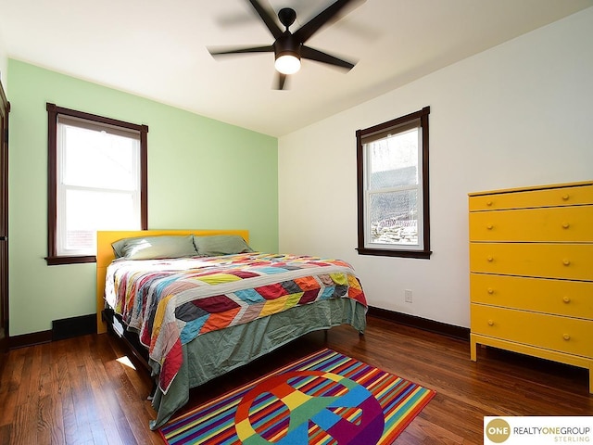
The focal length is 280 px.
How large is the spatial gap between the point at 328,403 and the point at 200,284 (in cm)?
99

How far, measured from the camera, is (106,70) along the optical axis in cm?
269

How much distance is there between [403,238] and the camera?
3096 mm

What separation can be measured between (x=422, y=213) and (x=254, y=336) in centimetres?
208

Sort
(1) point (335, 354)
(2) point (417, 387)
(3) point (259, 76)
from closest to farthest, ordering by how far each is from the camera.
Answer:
(2) point (417, 387)
(1) point (335, 354)
(3) point (259, 76)

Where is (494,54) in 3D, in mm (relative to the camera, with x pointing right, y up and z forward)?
(1702, 1447, 2391)

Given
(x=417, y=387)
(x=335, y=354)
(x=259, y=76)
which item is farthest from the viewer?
(x=259, y=76)

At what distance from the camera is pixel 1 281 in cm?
224

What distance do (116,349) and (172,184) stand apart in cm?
187

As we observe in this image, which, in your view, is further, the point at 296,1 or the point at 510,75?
the point at 510,75

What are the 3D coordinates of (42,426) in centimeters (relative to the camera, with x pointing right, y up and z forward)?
(-131, -105, 143)

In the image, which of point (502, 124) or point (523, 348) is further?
point (502, 124)

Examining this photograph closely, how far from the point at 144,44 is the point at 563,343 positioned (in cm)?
375

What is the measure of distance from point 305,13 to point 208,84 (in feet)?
4.57

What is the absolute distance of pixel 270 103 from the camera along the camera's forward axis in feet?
11.2

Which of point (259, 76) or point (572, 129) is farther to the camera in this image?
point (259, 76)

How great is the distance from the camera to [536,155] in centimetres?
218

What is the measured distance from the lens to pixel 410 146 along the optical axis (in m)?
3.04

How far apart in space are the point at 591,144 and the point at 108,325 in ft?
14.2

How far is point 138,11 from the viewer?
196cm

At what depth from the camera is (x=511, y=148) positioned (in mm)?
2307

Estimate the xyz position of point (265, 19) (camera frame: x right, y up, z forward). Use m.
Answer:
(-0.19, 1.27, 1.74)

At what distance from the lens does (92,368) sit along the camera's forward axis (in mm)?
2059
